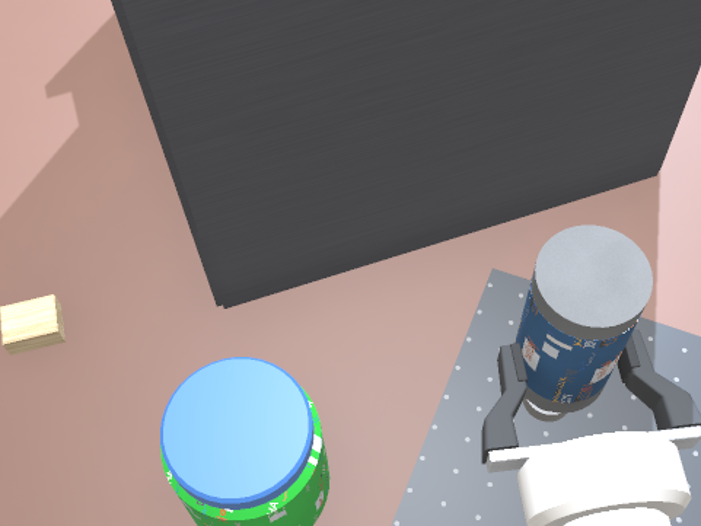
Question: Depth reading at the block at [32, 324]? Use a full sentence.
Answer: Judging by eye, the block at [32, 324] is 65 cm from the camera.

Question: what's the real distance the block at [32, 324] to the spot at pixel [101, 118]
Use a full sentence.
Answer: A string stretched from the block at [32, 324] to the spot at pixel [101, 118] would measure 19 cm.

Question: How far off is the jar at [245, 455] from whoever took this picture? Use a full sentence.
Answer: Relative to the camera, the jar at [245, 455] sits at a depth of 51 cm.

Question: From the camera, how far is the bottle at [579, 316]? Use a full sentence.
Answer: The photo places the bottle at [579, 316] at a depth of 46 cm.

Question: Could you figure out which of the spot at pixel [255, 213] and the spot at pixel [557, 503] is farther away? Use a full sentence.
Answer: From the camera's viewpoint, the farther of the spot at pixel [255, 213] and the spot at pixel [557, 503] is the spot at pixel [255, 213].

Question: The spot at pixel [499, 493] closer than 30 cm to the lens?
Answer: nope

Question: Which object has the greater depth, the spot at pixel [178, 63] or the spot at pixel [277, 274]? Use a full sentence.
Answer: In this photo, of the spot at pixel [178, 63] and the spot at pixel [277, 274], the more distant one is the spot at pixel [277, 274].

